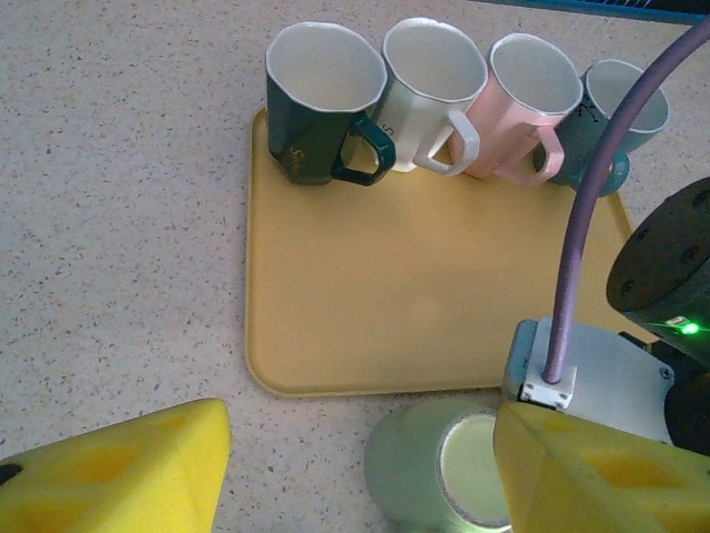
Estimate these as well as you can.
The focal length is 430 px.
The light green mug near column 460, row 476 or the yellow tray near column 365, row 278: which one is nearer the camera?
The light green mug.
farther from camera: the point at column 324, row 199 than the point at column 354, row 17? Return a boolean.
False
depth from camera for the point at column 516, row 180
~0.373 m.
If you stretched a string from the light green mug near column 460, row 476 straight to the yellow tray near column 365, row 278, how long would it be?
~0.178 m.
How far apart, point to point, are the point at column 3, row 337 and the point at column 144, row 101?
~0.225 m.
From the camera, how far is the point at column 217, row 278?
~0.337 m.
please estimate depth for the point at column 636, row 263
~0.164 m.
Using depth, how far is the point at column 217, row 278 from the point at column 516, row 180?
~0.263 m.
